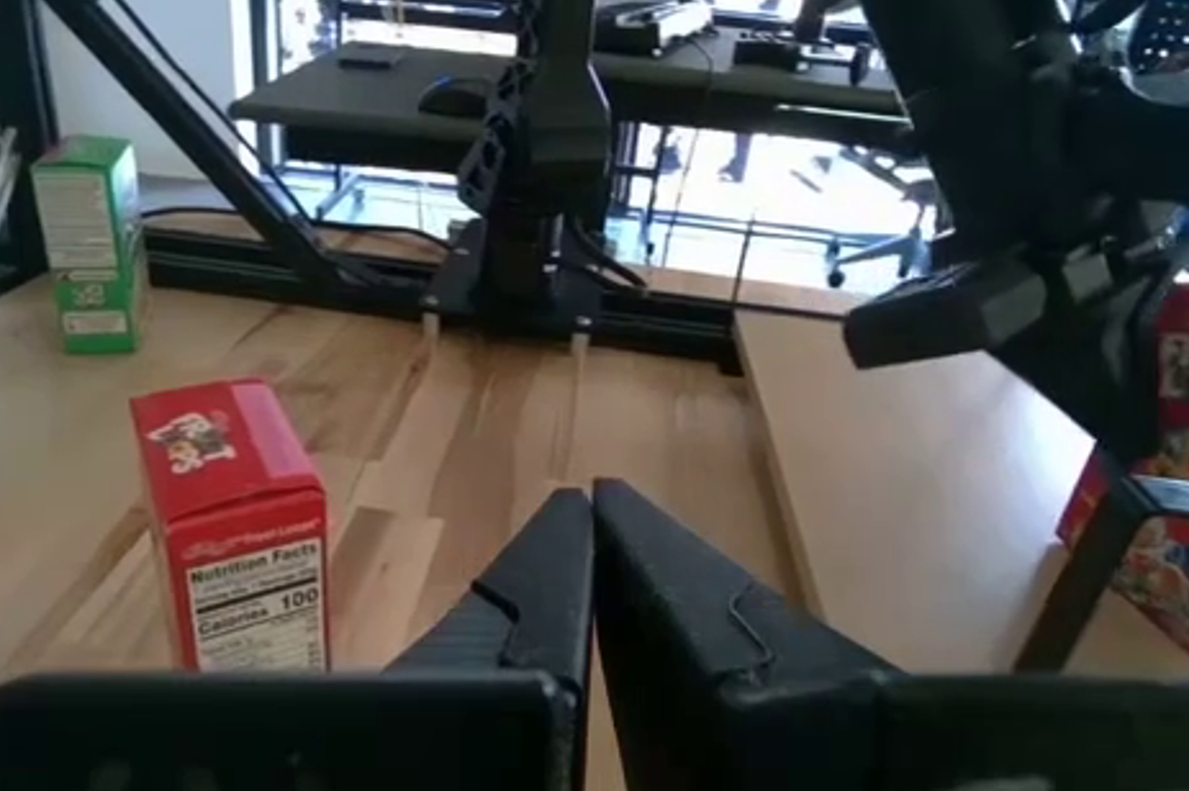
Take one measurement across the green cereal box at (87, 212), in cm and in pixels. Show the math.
Physical size ≈ 13.3 cm
Edges: (80, 136), (102, 353)
Apparent size = √((102 − 80)² + (353 − 136)²) = 218 px
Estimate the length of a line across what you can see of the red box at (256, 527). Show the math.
Physical size ≈ 4.3 cm
Edges: (155, 545), (324, 516)
Apparent size = √((324 − 155)² + (545 − 516)²) = 171 px
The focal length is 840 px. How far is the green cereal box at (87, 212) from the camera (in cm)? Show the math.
Distance = focal length × physical size ÷ apparent size = 840 × 13.3 ÷ 218 = 51.2 cm
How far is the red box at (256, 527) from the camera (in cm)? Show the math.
Distance = focal length × physical size ÷ apparent size = 840 × 4.3 ÷ 171 = 21.1 cm
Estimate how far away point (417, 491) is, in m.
0.427
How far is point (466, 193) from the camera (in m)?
0.578
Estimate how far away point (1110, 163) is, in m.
0.265
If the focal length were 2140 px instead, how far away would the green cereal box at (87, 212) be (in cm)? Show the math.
Distance = focal length × physical size ÷ apparent size = 2140 × 13.3 ÷ 218 = 130.6 cm
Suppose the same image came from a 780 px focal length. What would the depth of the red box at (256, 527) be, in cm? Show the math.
Distance = focal length × physical size ÷ apparent size = 780 × 4.3 ÷ 171 = 19.6 cm
